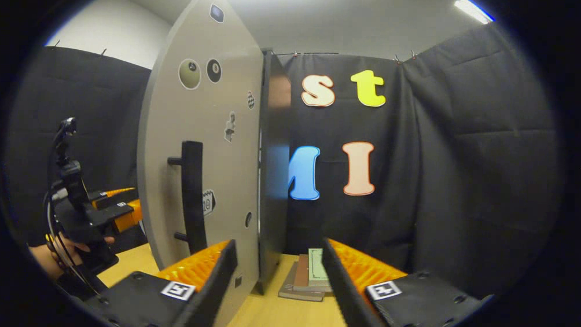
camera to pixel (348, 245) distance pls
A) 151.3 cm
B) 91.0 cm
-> B
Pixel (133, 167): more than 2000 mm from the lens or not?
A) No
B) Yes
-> A
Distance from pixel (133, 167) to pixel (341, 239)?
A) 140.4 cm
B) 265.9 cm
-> A
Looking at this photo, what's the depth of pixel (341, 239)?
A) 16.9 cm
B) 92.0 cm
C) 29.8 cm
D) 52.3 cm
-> B
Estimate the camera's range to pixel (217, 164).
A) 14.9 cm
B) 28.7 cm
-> B
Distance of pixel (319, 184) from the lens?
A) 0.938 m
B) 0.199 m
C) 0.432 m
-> A
